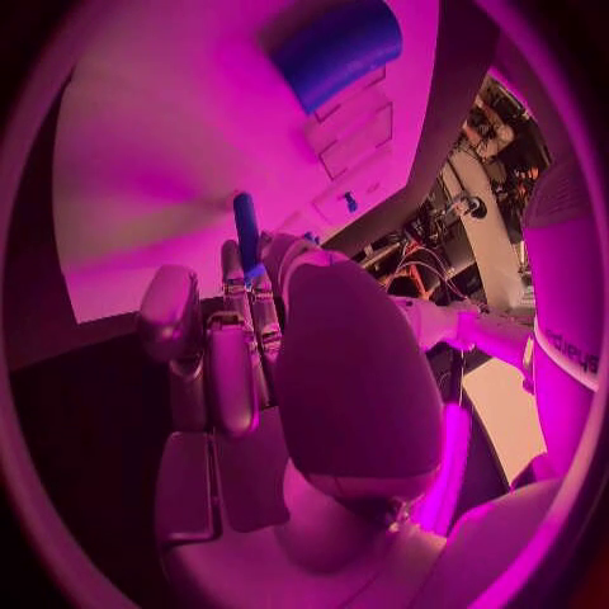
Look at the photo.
[request] Okay, the surface at x=303, y=217 versus the small blue peg at x=248, y=229: which one's closer to the camera?
[reply] The small blue peg at x=248, y=229 is nearer the lens.
[request] How far does the surface at x=425, y=152 lie from the point of view of this shot? A rough figure will do.
[reply] 19 cm from the camera.
[request] Estimate how far from the lens the surface at x=322, y=179 is. A rough figure will do.
[reply] It's 16 cm away.
[request] Am I right that the surface at x=366, y=169 is closer to the camera than the surface at x=198, y=159, or not?
[reply] No.
